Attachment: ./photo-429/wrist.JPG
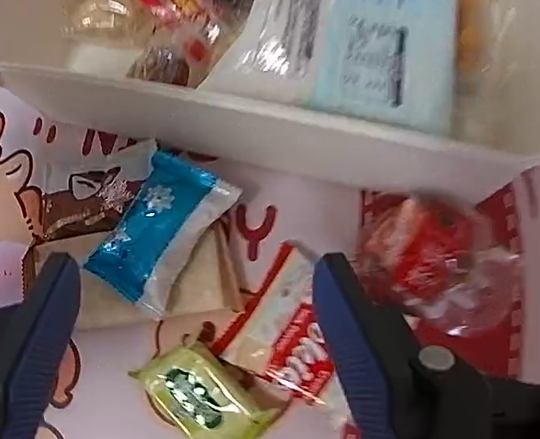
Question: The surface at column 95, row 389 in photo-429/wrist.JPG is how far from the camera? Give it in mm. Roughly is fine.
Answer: 252 mm

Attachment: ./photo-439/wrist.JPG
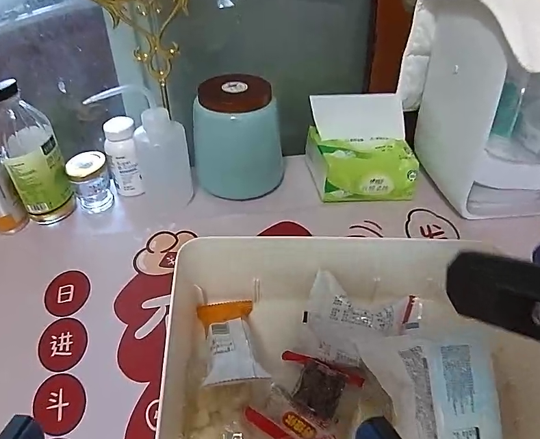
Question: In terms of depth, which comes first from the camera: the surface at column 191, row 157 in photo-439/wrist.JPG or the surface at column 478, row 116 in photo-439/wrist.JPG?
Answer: the surface at column 478, row 116 in photo-439/wrist.JPG

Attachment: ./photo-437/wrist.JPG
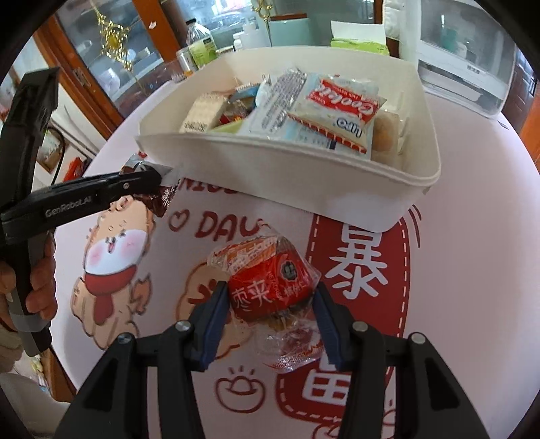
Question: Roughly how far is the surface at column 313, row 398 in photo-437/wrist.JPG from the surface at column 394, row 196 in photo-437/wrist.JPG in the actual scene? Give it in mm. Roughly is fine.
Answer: 157 mm

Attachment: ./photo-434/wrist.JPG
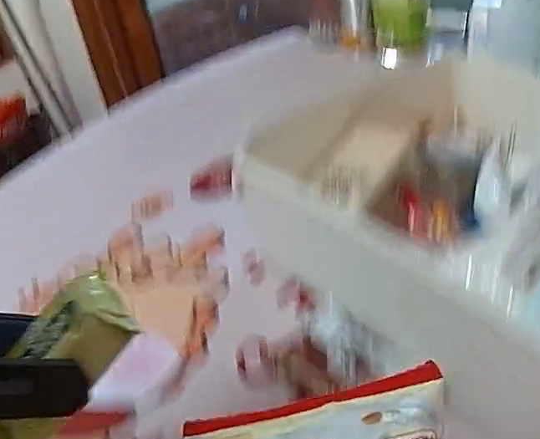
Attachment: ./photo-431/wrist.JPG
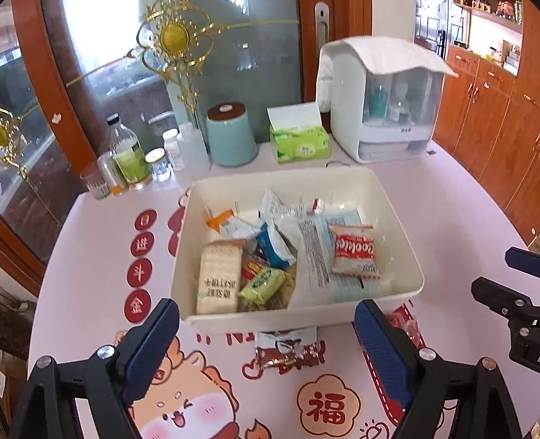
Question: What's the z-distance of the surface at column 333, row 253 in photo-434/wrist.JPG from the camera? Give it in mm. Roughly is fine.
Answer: 256 mm

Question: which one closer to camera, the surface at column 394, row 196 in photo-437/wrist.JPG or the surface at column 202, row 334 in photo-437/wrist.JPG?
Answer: the surface at column 202, row 334 in photo-437/wrist.JPG

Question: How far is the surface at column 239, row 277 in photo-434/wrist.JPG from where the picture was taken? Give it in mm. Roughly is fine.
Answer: 344 mm

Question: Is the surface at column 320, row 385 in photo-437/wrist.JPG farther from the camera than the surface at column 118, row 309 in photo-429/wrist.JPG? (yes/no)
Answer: no

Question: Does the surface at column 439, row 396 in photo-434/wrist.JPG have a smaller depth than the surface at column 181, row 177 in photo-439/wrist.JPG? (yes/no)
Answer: yes

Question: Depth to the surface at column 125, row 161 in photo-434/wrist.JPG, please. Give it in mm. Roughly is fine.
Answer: 539 mm

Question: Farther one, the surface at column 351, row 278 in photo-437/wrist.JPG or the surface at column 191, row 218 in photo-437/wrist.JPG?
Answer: the surface at column 191, row 218 in photo-437/wrist.JPG

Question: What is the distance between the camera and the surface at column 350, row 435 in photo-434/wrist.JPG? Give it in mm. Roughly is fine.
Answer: 107 mm

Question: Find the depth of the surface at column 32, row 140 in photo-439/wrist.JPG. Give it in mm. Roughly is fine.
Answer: 433 mm

